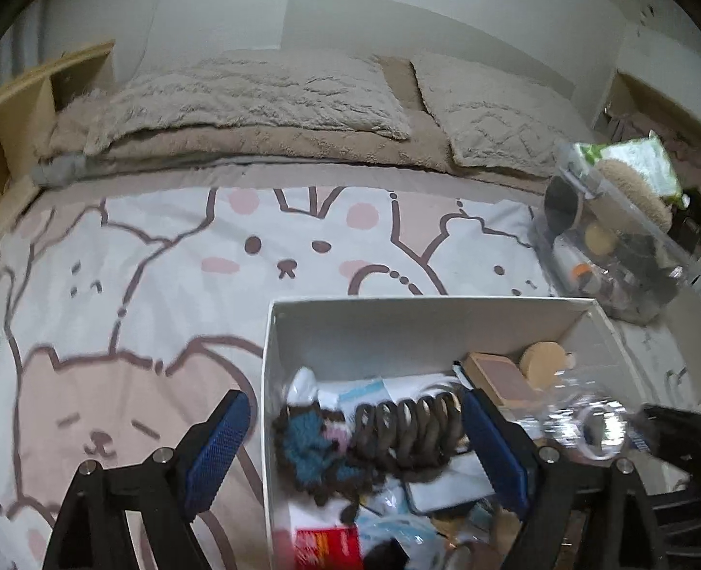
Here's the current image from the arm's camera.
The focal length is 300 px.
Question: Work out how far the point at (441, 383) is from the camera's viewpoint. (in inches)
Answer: I'd estimate 10.3 inches.

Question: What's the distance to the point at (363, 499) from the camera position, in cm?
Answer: 18.2 centimetres or so.

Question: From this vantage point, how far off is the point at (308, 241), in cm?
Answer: Close to 37.2 centimetres.

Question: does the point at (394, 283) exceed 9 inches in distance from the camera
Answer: Yep

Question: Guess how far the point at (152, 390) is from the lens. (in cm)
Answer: Its depth is about 22.1 centimetres.

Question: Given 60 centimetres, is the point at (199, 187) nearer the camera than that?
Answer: Yep

